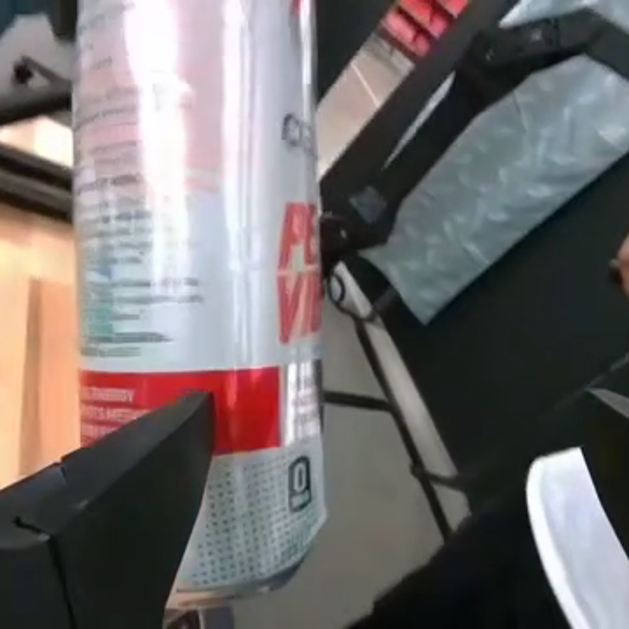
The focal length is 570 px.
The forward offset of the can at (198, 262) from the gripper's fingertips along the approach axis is 2.4 cm.
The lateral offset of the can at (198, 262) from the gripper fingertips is 4.3 cm left.
